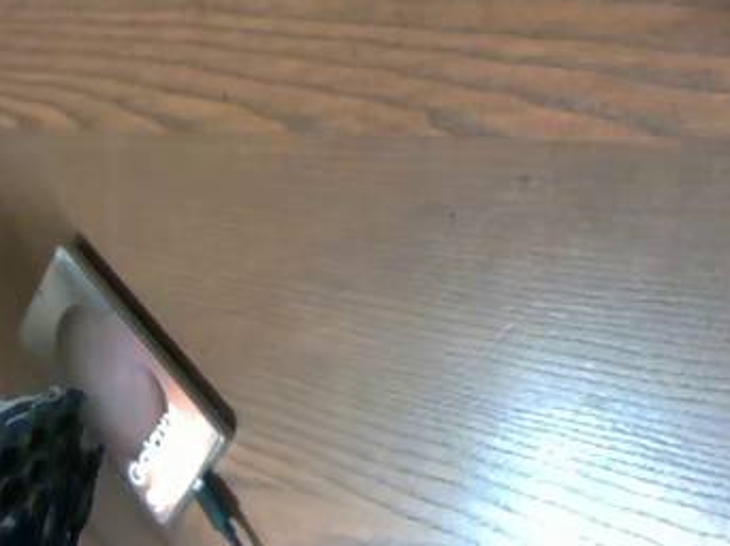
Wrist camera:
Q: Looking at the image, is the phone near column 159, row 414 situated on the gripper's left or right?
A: Left.
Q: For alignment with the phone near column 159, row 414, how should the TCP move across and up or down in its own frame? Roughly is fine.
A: 0.14 m to the left; 0.21 m down.
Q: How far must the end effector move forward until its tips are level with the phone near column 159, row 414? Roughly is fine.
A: 0.22 m.
